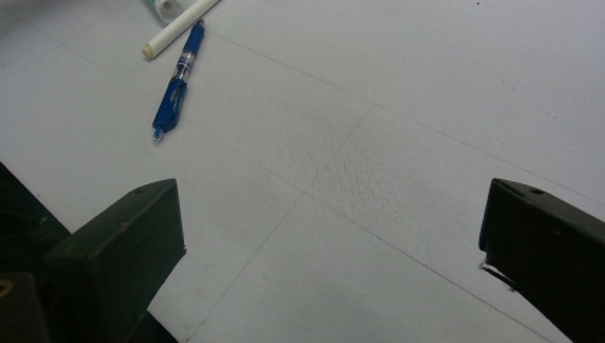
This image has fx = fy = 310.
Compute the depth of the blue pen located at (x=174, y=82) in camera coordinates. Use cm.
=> 25.4 centimetres
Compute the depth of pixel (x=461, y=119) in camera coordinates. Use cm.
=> 22.6 centimetres
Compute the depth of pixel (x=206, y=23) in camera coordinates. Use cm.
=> 31.3 centimetres
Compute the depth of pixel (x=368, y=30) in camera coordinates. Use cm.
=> 28.8 centimetres
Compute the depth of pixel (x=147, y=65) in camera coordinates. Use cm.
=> 28.6 centimetres
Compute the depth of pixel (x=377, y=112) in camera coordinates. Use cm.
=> 23.6 centimetres
